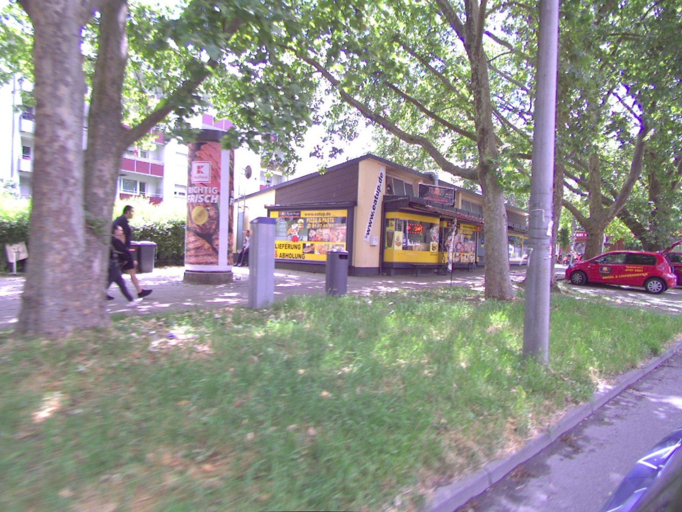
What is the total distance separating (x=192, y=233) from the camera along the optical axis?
11.7 meters

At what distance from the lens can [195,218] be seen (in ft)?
38.4

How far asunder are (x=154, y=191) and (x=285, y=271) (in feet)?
85.3

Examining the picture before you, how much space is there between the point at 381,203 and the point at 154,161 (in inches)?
1034

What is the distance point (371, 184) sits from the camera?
15.9 m

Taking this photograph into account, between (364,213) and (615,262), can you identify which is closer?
(364,213)

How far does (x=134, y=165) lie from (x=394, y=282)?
28.7m

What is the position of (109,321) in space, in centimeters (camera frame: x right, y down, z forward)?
(-291, 80, 515)

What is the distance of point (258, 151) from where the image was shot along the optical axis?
5.33m

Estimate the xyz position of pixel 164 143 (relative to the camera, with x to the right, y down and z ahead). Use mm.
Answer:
(-2062, -1264, 4794)

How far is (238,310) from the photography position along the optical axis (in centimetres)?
679

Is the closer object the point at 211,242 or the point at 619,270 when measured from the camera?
the point at 211,242

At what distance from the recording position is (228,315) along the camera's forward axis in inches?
254

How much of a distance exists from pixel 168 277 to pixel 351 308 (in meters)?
8.10

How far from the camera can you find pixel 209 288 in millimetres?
10564

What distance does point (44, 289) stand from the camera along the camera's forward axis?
3.98 metres

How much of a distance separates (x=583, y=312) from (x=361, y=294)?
448cm

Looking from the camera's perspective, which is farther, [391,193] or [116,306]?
[391,193]

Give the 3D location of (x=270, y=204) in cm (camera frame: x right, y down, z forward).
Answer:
(-300, -212, 1778)

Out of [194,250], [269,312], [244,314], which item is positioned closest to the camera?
[244,314]

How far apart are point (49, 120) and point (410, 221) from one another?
14519 mm

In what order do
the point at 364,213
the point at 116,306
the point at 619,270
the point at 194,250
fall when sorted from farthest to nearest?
the point at 619,270 → the point at 364,213 → the point at 194,250 → the point at 116,306

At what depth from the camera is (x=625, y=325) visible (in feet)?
23.9
